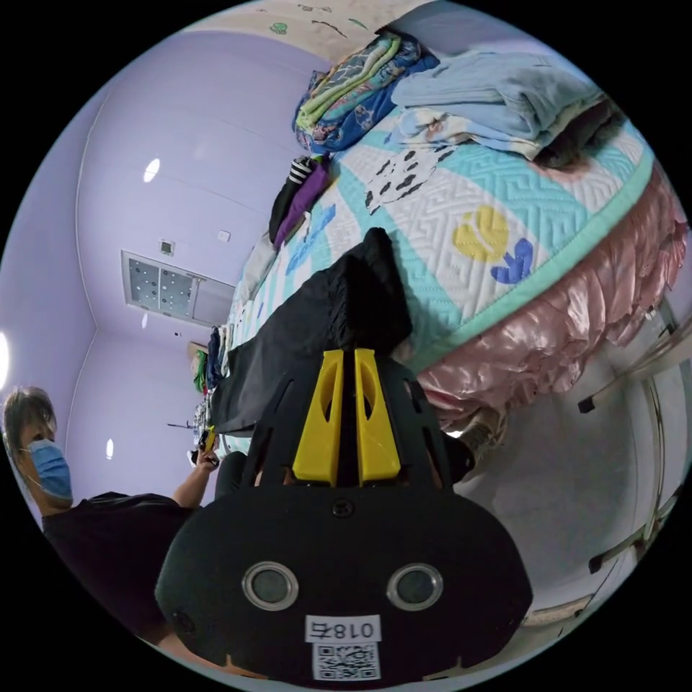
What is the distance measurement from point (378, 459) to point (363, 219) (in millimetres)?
398

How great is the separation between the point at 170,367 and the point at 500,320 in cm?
395.4

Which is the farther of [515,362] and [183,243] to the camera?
[183,243]

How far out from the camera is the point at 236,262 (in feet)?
6.06

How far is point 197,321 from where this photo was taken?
2.44m

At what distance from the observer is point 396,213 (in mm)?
239

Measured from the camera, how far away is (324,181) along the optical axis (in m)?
0.52

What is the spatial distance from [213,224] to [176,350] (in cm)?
246.8

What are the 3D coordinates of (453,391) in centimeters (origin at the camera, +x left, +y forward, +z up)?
(-14.7, 25.9, -5.4)

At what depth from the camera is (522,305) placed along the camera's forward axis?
14.3 cm

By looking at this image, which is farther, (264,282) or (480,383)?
(264,282)

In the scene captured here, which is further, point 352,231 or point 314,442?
point 352,231

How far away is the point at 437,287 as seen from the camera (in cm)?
18.7

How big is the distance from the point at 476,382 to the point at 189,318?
325.3 centimetres

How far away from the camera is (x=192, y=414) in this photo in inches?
102.70

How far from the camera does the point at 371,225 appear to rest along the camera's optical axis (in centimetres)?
29.8

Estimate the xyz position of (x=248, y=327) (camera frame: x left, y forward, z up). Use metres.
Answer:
(0.493, 0.923, 0.125)

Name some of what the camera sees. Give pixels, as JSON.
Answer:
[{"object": "black shorts", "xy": [317, 317]}]
